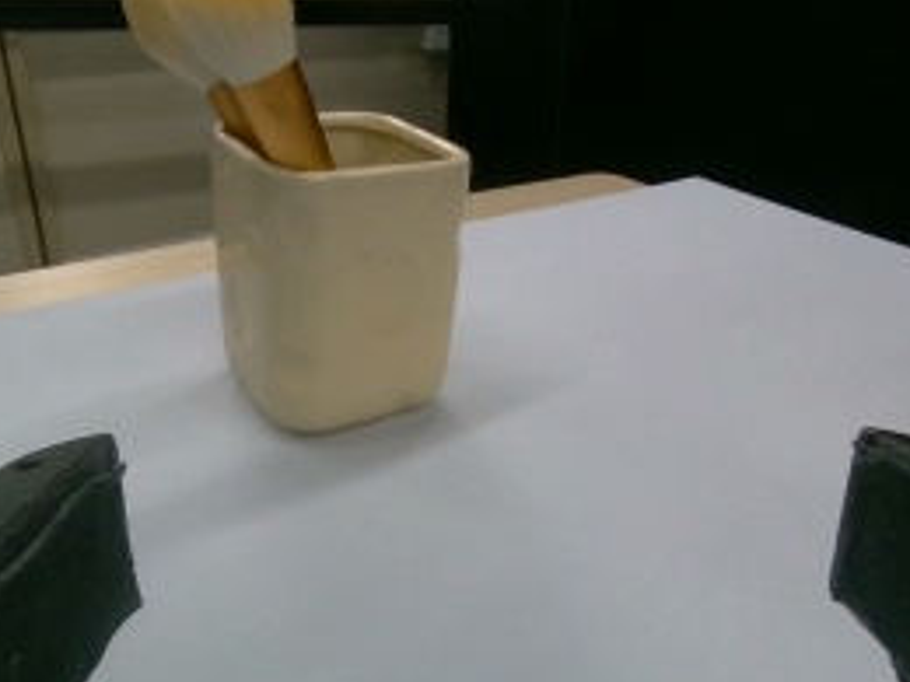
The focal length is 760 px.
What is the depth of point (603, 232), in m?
0.548
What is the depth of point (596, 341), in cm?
40.2
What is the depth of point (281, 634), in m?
0.226
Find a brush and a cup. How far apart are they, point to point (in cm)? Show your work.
Brush: pixel (239, 33), depth ~ 21.6 cm
Cup: pixel (337, 239), depth ~ 26.0 cm
Difference across the image ~ 5.5 cm
Depth difference = 26.0 - 21.6 = 4.4 cm
Total distance = sqrt(difference across the image**2 + depth difference**2) = sqrt(5.5**2 + 4.4**2) = 7.0 cm
